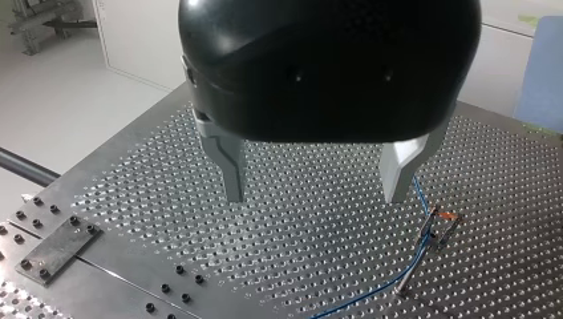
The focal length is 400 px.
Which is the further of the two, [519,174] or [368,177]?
[519,174]

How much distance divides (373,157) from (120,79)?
1671mm

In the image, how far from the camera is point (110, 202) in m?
0.606

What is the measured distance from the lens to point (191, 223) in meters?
0.596

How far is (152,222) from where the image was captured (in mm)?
589

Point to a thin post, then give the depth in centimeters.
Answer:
(405, 281), 53.6 centimeters

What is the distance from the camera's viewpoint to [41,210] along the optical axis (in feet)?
1.903

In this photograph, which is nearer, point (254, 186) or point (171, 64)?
point (254, 186)

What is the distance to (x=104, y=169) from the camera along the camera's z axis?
0.653 meters

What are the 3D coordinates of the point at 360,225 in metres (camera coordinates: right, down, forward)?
(0.117, 0.083, 0.631)

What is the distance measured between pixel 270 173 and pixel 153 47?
141.6 cm

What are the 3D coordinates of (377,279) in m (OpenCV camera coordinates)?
(0.128, 0.150, 0.563)

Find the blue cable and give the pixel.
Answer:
[372, 291]

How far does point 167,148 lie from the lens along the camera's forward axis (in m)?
0.708

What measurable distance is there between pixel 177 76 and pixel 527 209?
1610 millimetres

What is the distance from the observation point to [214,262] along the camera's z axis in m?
0.553

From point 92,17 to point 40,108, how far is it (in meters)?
0.755

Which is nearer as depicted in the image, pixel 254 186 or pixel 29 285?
pixel 29 285

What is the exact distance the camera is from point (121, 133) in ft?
2.362
